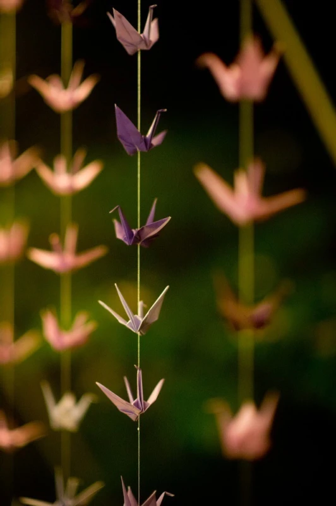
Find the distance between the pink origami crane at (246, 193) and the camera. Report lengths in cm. Approx. 41.6 centimetres
